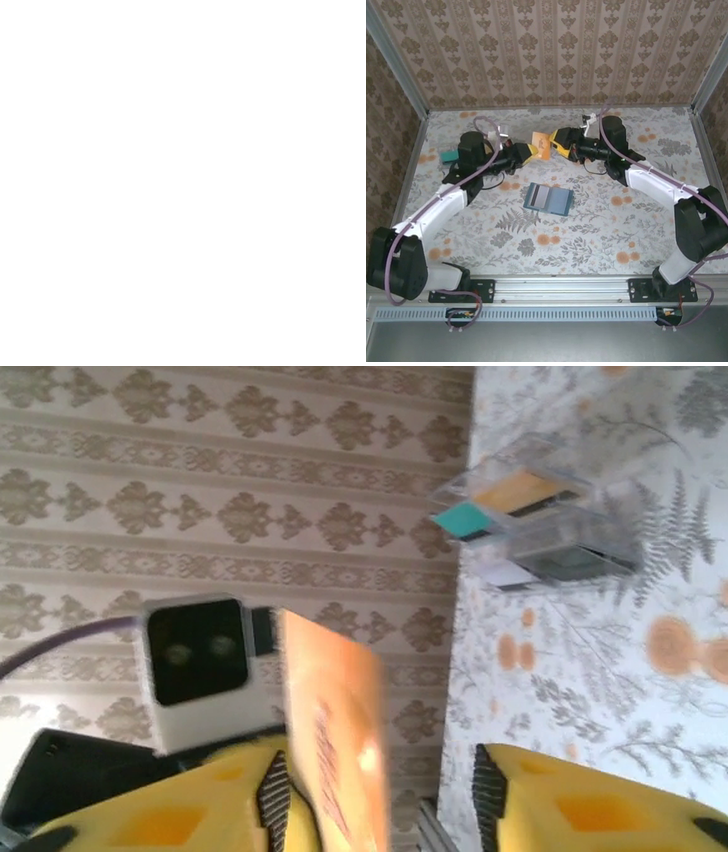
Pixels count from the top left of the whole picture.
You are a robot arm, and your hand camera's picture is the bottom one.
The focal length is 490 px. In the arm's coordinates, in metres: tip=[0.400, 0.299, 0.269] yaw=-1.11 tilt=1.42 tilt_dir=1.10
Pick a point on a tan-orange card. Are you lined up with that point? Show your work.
Tan-orange card: at (335, 749)
Going straight down, the gripper lands at: (381, 767)
Error right in the picture ≈ -0.019 m
Error up in the picture ≈ 0.006 m
Picture right, in the arm's axes = (cos(yaw), sin(yaw)) = (cos(-1.11), sin(-1.11)) = (0.445, -0.896)
Picture up, in the arm's axes = (-sin(yaw), cos(yaw)) = (0.896, 0.445)
Move = error right × picture right + error up × picture up = -0.019 × (0.445, -0.896) + 0.006 × (0.896, 0.445) = (-0.003, 0.020) m
Target = tip + move = (0.400, 0.299) + (-0.003, 0.020) = (0.397, 0.319) m
Distance to move = √((-0.003)² + 0.020²) = 0.02022 m
Lined up (within 0.02 m)? 0.02022 ≥ 0.02, so no
